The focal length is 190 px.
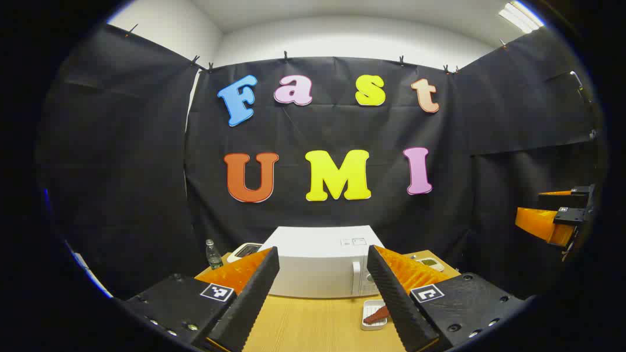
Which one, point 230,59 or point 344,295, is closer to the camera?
point 344,295

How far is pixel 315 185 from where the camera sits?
3.118 feet

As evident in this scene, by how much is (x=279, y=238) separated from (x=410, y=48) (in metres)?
1.589

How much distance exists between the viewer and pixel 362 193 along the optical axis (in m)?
0.945

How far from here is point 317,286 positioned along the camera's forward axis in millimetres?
499

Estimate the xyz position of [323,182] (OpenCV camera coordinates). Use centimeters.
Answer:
(5.5, 3.6, 95.2)

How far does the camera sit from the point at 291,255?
1.629ft

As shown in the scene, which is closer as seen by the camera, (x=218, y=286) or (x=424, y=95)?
(x=218, y=286)

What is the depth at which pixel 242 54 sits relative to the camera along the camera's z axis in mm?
998

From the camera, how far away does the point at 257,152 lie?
0.948 meters

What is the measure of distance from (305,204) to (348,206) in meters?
0.220

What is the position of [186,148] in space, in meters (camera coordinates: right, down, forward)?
(-0.711, -0.159, 0.865)

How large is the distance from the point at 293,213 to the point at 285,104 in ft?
2.183

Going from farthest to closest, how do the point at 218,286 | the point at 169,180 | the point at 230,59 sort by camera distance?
the point at 230,59 → the point at 169,180 → the point at 218,286

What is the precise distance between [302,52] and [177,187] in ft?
3.940

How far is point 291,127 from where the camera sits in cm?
95.7

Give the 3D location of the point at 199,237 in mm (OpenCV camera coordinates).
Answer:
(-672, 411, 896)

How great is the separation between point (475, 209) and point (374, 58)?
4.205 ft

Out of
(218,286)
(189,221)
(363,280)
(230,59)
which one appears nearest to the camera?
(218,286)

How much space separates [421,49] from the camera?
917 millimetres

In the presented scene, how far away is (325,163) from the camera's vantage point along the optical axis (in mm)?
951

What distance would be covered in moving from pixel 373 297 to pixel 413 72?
1.391 m

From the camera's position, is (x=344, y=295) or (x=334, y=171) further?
(x=334, y=171)
